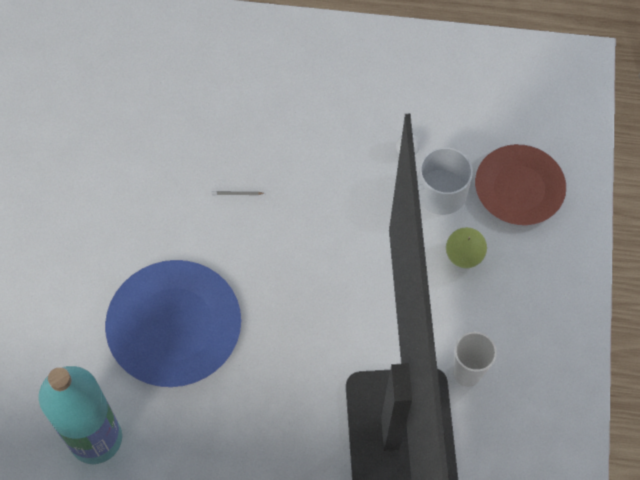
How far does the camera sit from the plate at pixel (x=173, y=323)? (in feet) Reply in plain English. In camera coordinates, the plate at pixel (x=173, y=323) has a depth of 6.6 ft.
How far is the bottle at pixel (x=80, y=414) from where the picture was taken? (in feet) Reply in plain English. The camera is separated from the bottle at pixel (x=80, y=414) by 5.6 ft.
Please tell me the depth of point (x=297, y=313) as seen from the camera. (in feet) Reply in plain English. Along the camera's viewing axis, point (x=297, y=313) is 6.7 ft out.
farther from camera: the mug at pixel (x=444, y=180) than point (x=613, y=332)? nope
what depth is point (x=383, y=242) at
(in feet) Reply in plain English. The distance from the camera to point (x=383, y=242) is 6.9 ft.
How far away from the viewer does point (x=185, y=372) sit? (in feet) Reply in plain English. The z-distance from the camera to point (x=185, y=372) is 6.5 ft.
